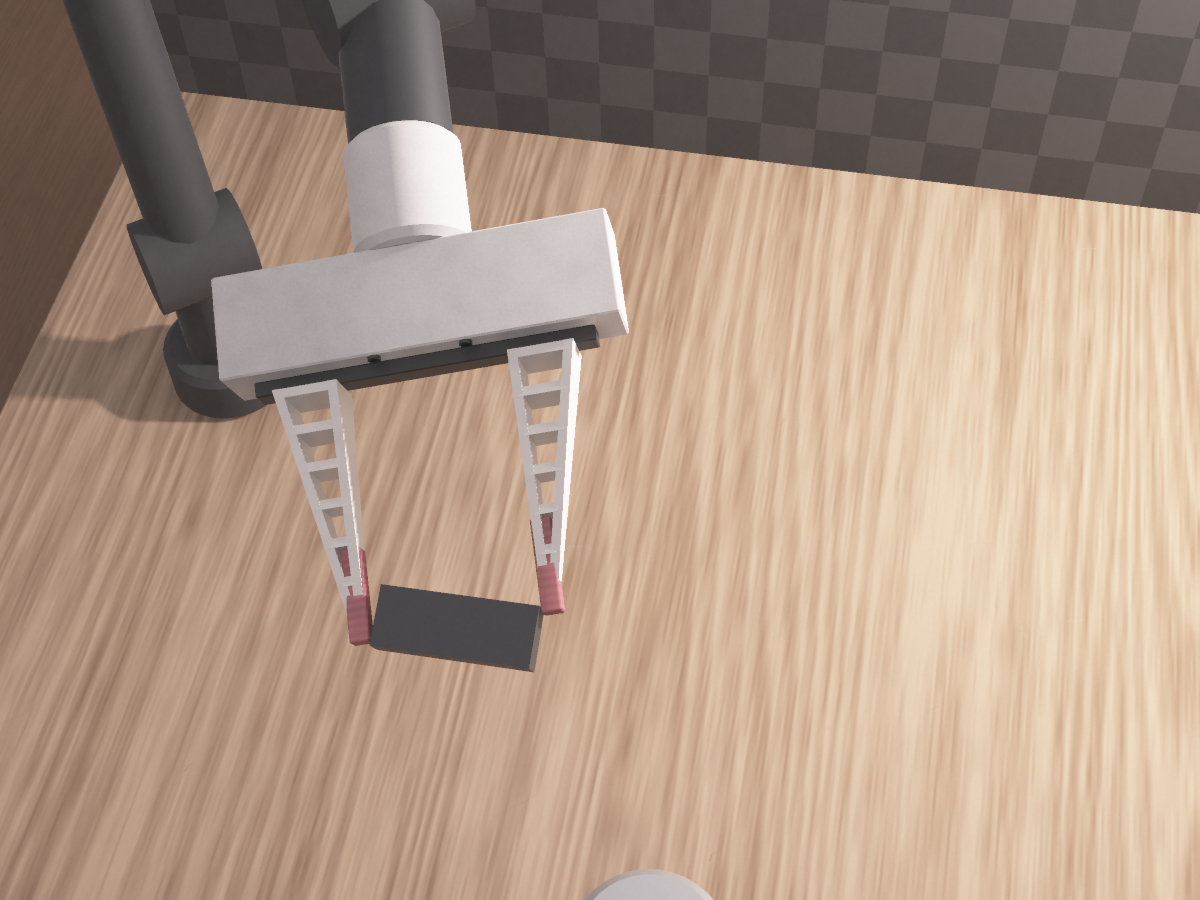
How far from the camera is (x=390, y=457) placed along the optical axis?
3.288 feet

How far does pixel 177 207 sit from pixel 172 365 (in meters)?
0.121

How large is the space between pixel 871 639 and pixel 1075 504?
146mm

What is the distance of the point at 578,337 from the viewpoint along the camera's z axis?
0.638m

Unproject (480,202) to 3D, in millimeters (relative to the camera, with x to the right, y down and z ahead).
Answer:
(-75, -156, 1117)

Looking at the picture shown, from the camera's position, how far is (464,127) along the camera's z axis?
115.6 centimetres

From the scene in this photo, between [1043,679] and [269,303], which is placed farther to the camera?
[1043,679]

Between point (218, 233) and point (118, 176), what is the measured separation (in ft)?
0.793

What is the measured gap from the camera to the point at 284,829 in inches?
34.31

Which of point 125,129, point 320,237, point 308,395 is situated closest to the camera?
point 308,395

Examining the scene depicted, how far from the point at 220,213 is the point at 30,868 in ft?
1.130

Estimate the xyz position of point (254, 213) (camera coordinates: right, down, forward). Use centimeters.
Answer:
(-21.7, -14.9, 111.5)

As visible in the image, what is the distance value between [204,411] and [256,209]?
0.166 m

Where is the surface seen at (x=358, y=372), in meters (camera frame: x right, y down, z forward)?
(-0.088, -0.028, 0.646)

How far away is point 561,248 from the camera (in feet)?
2.095

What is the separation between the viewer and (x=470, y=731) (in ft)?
2.955

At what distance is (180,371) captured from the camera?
998 mm

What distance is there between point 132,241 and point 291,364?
1.136ft

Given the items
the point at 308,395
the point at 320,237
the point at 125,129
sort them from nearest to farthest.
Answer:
the point at 308,395 < the point at 125,129 < the point at 320,237

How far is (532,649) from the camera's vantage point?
2.010ft

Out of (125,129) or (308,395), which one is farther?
(125,129)

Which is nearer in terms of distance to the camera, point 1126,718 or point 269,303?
point 269,303

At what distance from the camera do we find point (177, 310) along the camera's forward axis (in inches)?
37.55
